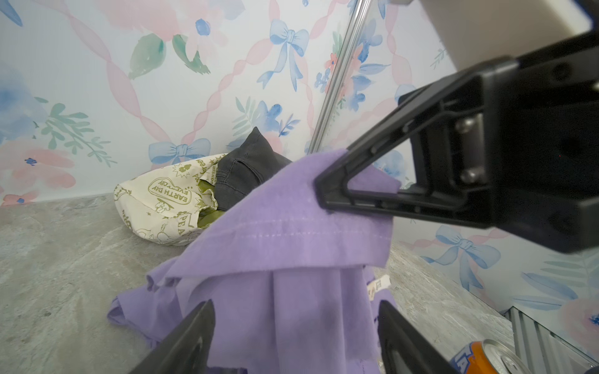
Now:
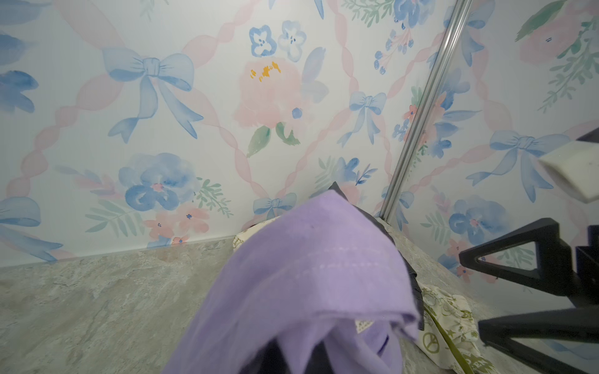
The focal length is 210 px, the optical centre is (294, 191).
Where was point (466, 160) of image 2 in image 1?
[376, 112]
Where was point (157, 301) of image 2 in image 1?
out of view
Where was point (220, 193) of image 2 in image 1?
[88, 128]
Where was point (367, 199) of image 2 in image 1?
[290, 154]
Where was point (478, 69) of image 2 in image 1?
[389, 22]
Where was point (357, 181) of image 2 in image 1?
[281, 132]
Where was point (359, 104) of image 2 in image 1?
[281, 38]
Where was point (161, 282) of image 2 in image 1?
out of view
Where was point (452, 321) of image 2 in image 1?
hidden
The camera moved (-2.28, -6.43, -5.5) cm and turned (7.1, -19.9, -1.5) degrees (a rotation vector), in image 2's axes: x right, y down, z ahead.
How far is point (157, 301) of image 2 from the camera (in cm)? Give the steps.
In image 1: out of view, so can't triangulate
Estimated depth ≈ 39.3 cm
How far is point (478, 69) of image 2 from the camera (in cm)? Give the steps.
In image 1: (389, 22)
Lens distortion: small, but non-square pixels can throw off triangulation
Estimated depth ≈ 60.9 cm
